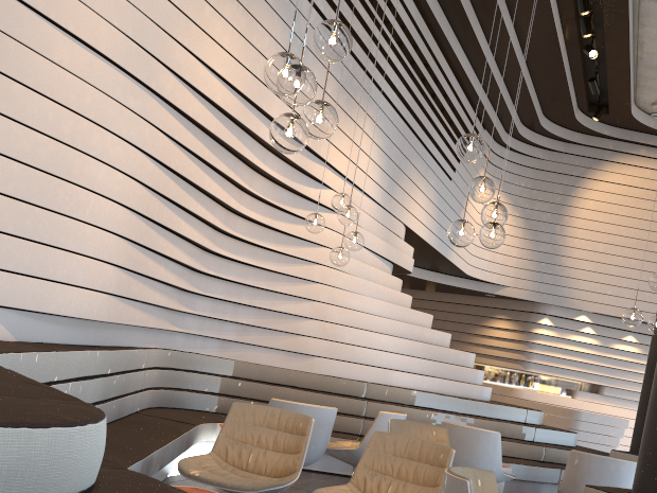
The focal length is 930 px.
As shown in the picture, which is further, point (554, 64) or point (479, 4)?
point (554, 64)

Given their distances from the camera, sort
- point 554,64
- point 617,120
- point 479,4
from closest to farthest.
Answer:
point 479,4 < point 554,64 < point 617,120

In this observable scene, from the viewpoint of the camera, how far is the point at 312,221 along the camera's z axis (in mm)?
7684

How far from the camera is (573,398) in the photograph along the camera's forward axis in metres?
17.6

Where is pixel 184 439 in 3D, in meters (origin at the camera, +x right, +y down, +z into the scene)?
(-1.07, 1.42, 6.88)

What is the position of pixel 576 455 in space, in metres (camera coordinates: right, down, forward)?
(1.87, 1.56, 6.81)

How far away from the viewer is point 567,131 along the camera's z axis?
16799mm

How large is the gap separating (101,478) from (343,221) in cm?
534

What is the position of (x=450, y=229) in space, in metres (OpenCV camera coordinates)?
(0.74, -0.10, 5.67)

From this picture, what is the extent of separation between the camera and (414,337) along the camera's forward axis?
10.5 metres

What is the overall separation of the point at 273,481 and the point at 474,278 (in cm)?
1204

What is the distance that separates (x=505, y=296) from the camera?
1692 cm

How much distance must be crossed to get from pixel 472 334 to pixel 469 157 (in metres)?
13.1

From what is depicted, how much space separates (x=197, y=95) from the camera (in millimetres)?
6598

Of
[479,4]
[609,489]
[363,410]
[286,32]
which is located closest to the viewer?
[609,489]

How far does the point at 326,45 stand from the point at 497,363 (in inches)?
571

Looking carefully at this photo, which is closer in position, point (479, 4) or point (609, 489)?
point (609, 489)

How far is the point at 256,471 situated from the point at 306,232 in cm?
393

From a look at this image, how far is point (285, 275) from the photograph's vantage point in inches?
366

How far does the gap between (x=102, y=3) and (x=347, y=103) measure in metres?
4.11

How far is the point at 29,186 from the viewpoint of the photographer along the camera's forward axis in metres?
4.94

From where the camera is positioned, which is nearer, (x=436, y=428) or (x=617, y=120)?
(x=436, y=428)

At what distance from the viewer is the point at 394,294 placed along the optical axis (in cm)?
1073
